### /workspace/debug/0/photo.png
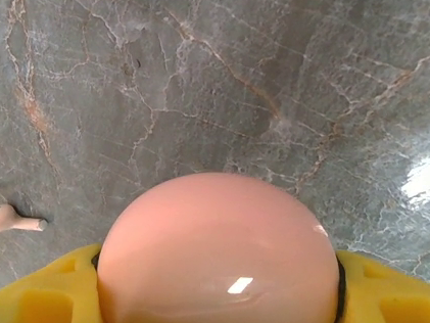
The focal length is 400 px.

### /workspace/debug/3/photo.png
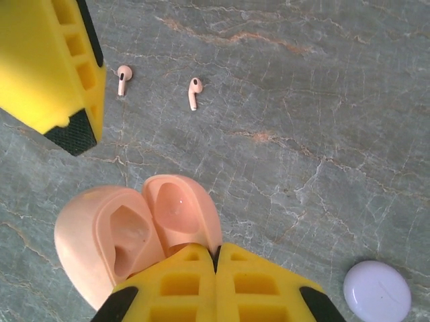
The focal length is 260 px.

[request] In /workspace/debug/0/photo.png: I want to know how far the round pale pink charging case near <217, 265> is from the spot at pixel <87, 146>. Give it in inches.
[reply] The distance is about 4.1 inches.
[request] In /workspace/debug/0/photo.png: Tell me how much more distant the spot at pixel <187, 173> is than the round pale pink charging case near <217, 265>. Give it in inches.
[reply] It's 2.9 inches deeper.
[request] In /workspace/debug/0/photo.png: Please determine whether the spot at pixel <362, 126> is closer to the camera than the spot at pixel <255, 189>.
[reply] no
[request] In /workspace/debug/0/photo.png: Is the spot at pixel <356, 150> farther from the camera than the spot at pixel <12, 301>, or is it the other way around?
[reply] That's the spot at pixel <356, 150>.
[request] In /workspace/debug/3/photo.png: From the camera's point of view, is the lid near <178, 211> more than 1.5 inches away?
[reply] yes
